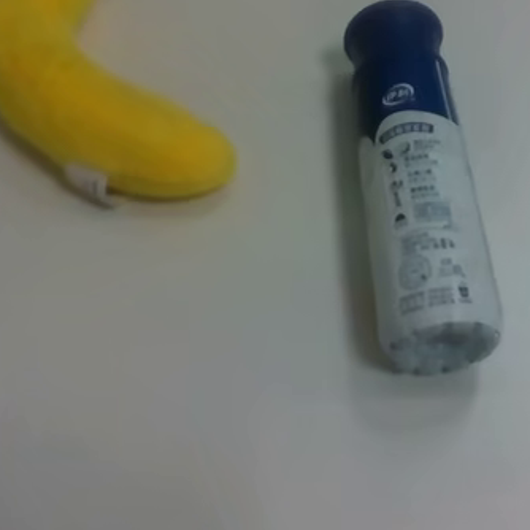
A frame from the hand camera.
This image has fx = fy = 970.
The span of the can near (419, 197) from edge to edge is 1.8 inches.
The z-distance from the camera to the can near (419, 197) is 15.1 inches.
